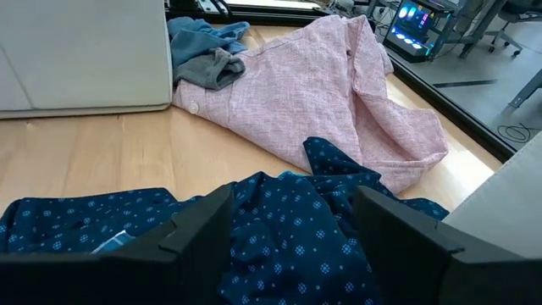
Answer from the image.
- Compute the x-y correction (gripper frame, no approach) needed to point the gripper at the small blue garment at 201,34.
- It's 10.4 centimetres left and 7.7 centimetres up.
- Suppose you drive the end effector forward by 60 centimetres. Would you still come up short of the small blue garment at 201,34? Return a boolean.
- False
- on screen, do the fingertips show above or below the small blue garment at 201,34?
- In the frame, the fingertips are below the small blue garment at 201,34.
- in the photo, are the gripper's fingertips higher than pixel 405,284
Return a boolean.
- True.
